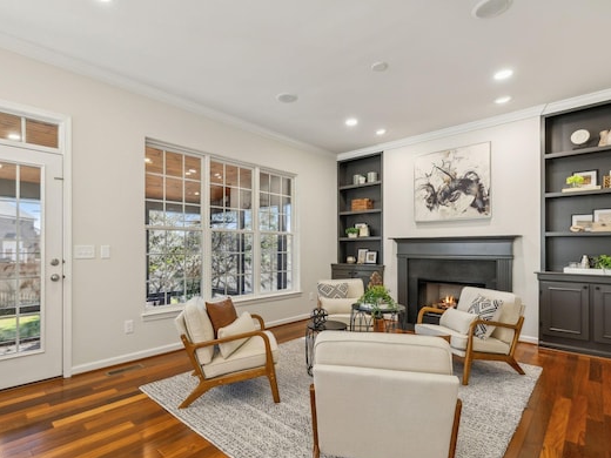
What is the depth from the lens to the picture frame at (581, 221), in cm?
409.0
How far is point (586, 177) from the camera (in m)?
4.062
